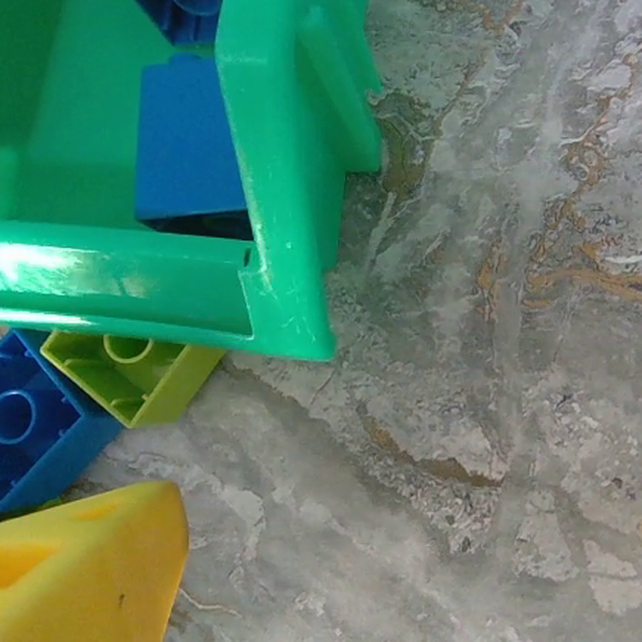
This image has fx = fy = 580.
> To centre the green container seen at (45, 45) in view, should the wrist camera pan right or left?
left
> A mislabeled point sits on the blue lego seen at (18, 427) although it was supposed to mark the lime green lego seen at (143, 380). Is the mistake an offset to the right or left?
left
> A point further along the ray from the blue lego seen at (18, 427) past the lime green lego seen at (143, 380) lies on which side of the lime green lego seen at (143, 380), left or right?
right
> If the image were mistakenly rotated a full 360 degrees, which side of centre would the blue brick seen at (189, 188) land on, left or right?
left
